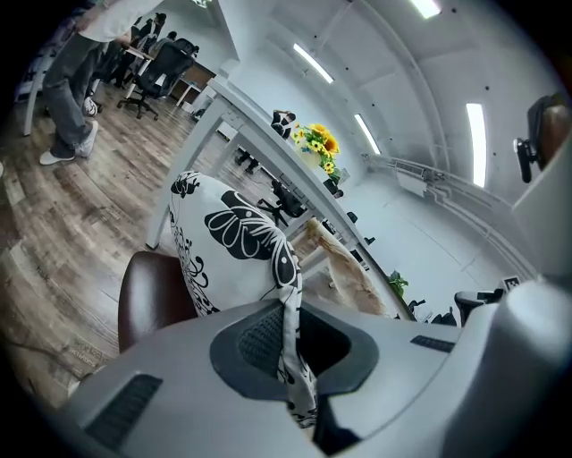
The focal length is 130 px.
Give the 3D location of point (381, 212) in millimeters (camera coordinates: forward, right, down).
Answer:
(3313, 2607, -508)

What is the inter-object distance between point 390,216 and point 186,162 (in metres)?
4.03

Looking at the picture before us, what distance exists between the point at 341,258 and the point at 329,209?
249 millimetres

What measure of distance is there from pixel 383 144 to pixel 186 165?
173.50 inches

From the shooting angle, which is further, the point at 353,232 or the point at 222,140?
the point at 222,140

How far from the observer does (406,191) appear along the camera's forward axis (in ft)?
9.69

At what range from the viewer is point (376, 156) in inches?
136.45

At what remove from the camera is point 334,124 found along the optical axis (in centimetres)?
347.4

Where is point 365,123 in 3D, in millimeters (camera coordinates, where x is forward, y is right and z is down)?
(2401, 1828, -2491)

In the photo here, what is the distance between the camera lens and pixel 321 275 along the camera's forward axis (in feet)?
6.50

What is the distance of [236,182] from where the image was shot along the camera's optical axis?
1942 millimetres

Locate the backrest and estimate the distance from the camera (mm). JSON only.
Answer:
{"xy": [353, 277], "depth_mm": 291}

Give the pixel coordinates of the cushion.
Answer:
(227,241)

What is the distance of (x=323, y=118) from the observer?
132.52 inches

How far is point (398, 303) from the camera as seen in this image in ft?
2.06

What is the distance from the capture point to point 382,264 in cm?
261.7

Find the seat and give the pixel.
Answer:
(147, 294)

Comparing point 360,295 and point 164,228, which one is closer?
point 360,295

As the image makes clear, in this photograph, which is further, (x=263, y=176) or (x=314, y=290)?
(x=263, y=176)

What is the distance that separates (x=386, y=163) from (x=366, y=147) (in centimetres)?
81.1
